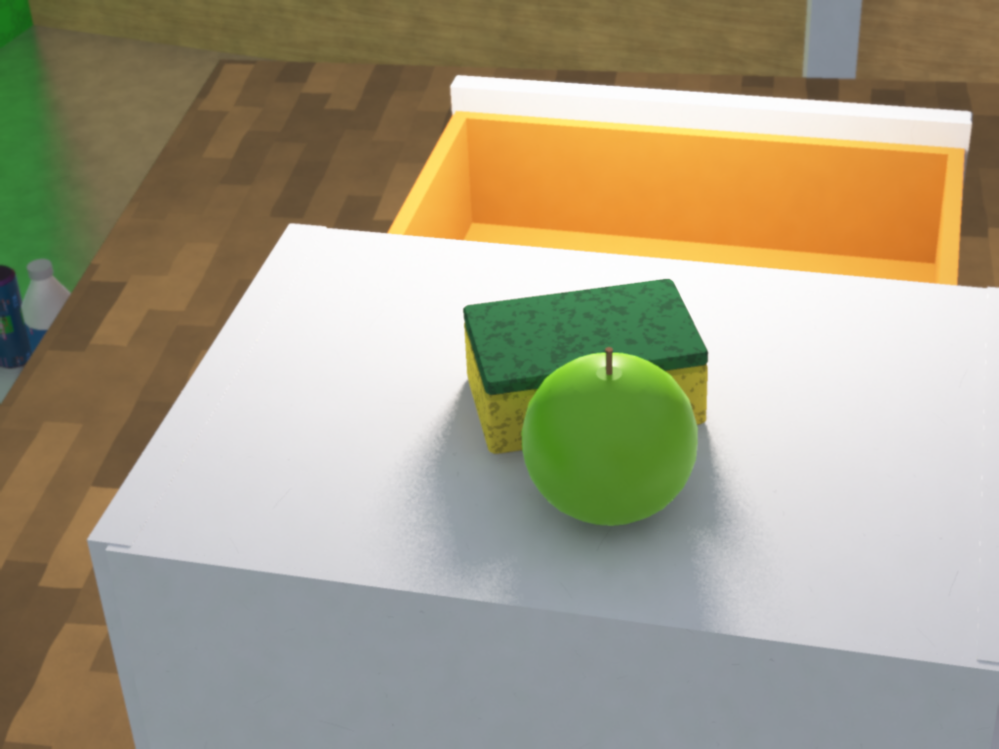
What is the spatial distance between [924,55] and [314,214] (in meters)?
2.210

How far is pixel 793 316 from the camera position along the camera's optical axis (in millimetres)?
744

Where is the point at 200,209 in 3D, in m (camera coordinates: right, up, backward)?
(-0.328, 0.181, -1.931)

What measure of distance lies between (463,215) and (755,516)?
400 millimetres

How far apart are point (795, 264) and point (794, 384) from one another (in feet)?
0.900

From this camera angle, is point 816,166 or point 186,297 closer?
point 816,166

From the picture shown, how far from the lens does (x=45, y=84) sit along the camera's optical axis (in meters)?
4.349

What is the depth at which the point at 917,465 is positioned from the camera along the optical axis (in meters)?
0.660

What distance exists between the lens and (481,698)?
638 mm

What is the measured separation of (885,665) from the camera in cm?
58.3

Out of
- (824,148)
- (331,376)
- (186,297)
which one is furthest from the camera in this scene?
(186,297)

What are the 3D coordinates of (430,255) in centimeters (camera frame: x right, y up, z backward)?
(-3.1, 5.4, -79.6)

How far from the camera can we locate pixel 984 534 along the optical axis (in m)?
0.626

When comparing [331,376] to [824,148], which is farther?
[824,148]

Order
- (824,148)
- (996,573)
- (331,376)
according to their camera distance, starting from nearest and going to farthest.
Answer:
(996,573) → (331,376) → (824,148)

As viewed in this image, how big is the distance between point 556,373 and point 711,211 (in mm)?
373

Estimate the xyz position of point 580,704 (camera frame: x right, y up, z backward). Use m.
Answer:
(0.029, -0.118, -0.628)

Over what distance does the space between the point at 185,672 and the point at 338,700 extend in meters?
0.060

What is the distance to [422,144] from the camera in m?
2.031

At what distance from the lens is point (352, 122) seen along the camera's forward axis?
2083 mm

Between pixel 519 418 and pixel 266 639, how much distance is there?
12.4 cm

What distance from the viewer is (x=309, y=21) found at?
430.5 cm

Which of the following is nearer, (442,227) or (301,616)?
(301,616)
